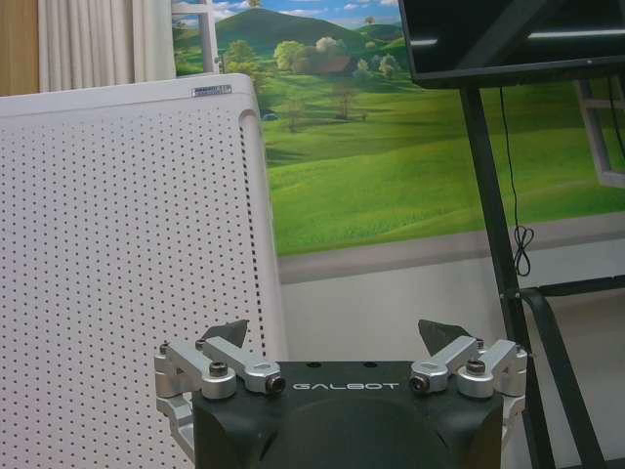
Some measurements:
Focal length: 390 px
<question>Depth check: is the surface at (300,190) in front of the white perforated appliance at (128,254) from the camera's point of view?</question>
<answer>no</answer>
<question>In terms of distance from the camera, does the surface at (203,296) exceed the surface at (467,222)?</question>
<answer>no</answer>
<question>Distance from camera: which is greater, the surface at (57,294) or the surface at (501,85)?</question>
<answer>My answer is the surface at (501,85).</answer>
